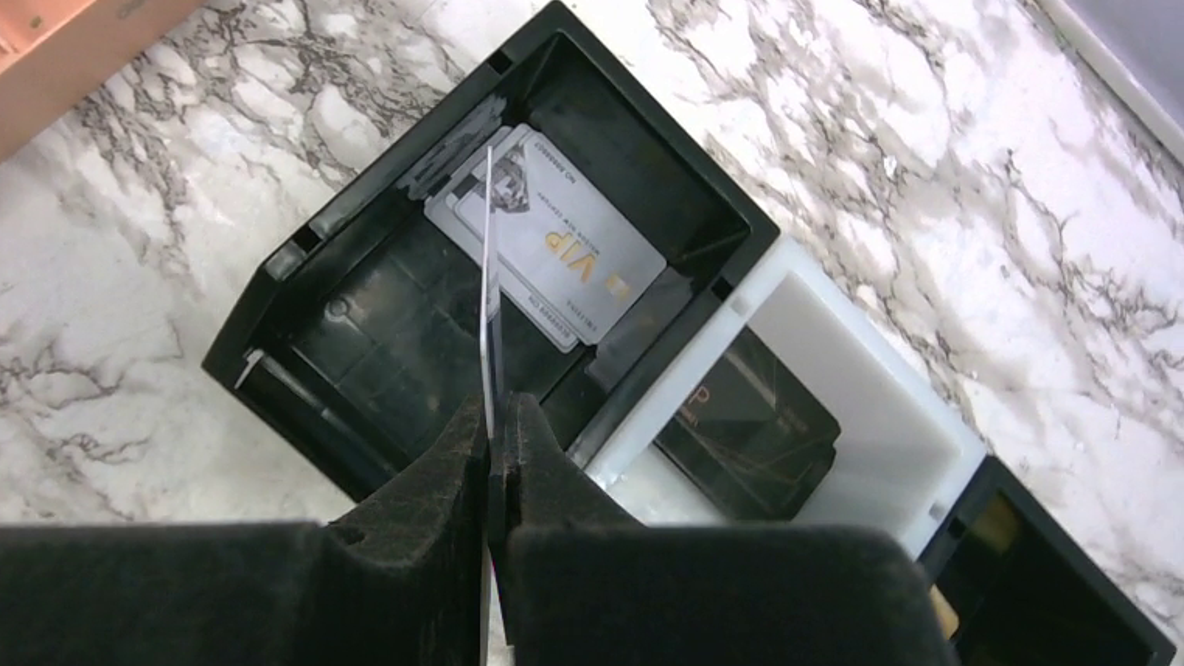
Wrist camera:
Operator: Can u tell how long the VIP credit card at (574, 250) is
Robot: 8.5 cm
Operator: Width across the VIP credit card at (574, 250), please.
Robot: 5.4 cm
